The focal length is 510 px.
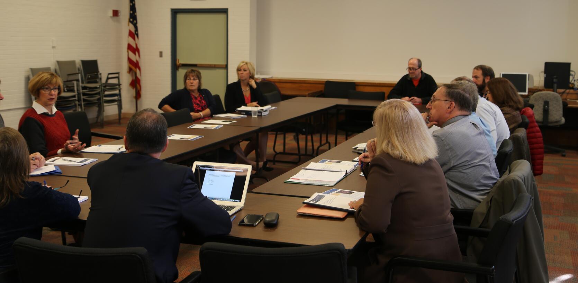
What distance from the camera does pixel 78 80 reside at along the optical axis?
8500 millimetres

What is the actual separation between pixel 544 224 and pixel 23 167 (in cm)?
397

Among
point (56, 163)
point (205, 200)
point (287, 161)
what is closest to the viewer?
point (205, 200)

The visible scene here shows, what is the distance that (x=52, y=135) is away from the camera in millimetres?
3799

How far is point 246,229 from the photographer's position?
7.15 feet

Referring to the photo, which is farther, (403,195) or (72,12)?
(72,12)

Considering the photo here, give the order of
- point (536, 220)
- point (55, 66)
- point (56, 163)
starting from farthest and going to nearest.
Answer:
point (55, 66) → point (56, 163) → point (536, 220)

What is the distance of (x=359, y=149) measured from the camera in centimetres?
381

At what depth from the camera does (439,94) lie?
300 centimetres

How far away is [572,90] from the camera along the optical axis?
7.78m

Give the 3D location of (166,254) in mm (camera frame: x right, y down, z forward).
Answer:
(-464, 430, 1938)

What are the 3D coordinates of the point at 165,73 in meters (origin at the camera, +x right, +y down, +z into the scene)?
(-2.39, -1.33, 9.94)

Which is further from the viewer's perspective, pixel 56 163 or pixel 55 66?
pixel 55 66

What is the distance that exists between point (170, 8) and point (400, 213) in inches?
336

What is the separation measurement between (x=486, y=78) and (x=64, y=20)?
6.63 metres

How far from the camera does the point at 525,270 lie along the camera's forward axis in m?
2.37

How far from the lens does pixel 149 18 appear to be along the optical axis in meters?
9.84

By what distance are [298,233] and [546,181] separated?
15.0 ft

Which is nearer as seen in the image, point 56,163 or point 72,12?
point 56,163

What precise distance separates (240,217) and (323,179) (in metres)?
0.79

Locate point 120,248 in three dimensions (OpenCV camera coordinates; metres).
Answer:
(-0.53, 0.34, 1.60)

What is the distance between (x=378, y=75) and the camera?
908 centimetres

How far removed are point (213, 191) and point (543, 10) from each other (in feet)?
24.4
